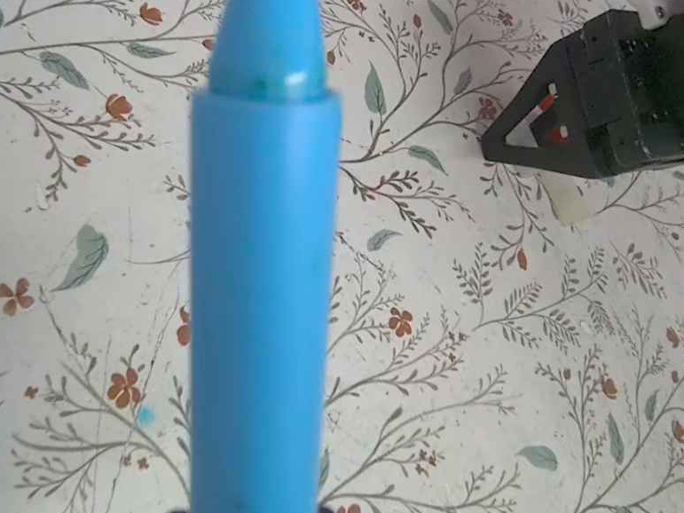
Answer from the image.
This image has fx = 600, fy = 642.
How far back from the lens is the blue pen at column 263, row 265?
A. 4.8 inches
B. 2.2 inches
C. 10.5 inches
B
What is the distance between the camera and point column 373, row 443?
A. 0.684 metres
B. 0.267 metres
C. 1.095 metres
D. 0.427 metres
B
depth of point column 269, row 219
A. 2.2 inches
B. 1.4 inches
A
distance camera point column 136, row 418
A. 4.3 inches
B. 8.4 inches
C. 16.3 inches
B
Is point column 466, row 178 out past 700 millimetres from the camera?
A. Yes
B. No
B
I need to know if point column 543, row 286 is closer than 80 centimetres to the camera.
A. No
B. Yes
B
